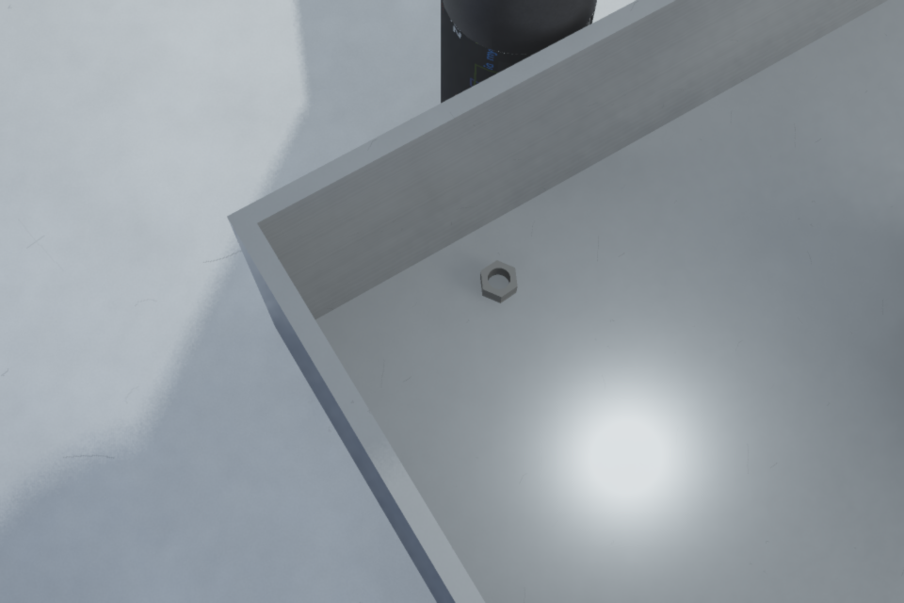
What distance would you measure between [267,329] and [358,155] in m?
0.13

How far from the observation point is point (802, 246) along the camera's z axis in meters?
0.51

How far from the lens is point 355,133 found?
53.6 centimetres

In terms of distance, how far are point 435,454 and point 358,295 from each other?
0.08 m

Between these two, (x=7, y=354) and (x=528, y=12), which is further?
(x=7, y=354)

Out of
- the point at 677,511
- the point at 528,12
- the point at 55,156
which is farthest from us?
the point at 55,156

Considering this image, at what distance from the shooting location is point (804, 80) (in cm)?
54.6

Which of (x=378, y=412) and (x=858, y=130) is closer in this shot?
(x=378, y=412)

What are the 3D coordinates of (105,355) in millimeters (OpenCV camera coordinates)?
(-159, 25, 495)

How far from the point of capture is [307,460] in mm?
478

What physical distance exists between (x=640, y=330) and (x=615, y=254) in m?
0.04

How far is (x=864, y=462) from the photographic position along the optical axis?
1.566 ft

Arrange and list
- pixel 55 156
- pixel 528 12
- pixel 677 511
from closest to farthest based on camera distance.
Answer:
pixel 528 12
pixel 677 511
pixel 55 156

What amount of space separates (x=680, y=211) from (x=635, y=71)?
0.09 meters

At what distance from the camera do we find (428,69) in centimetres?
55.0

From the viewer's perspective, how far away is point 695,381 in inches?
19.28

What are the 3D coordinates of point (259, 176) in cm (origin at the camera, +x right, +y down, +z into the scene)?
(-9.4, -6.1, 52.7)

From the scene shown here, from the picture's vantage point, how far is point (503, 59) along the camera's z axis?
43.1cm

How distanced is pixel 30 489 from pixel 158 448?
57mm

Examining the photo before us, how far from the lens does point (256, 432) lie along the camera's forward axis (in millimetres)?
482

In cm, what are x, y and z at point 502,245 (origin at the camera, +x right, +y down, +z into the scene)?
(2.4, -2.7, 51.2)

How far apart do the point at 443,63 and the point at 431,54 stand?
81 millimetres

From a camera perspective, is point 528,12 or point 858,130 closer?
point 528,12
